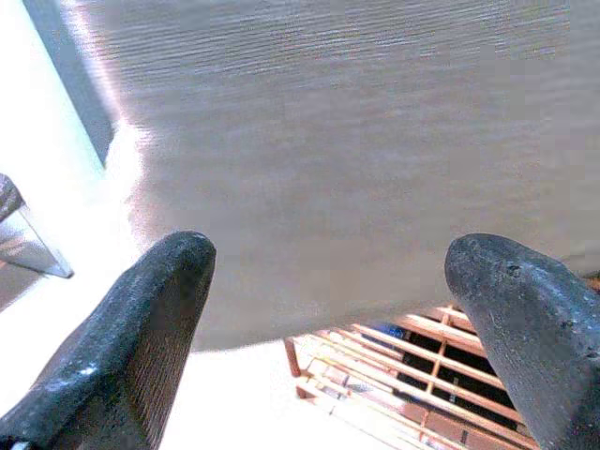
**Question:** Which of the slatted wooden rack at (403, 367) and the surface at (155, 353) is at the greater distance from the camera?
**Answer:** slatted wooden rack at (403, 367)

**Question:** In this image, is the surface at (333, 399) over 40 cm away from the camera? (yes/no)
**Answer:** yes

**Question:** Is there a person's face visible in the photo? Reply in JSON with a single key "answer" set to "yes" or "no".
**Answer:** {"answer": "no"}

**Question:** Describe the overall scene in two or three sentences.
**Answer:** Two dark gripper fingers reach in from the lower left and lower right corners, in front of a broad grey-beige surface with fine horizontal streaks. Below that surface, at the lower right, is a brownish-orange rack made of thin bars. The left side and bottom of the view are very bright and washed out.

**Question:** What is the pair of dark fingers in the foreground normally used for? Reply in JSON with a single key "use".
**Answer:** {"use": "gripping and holding objects"}

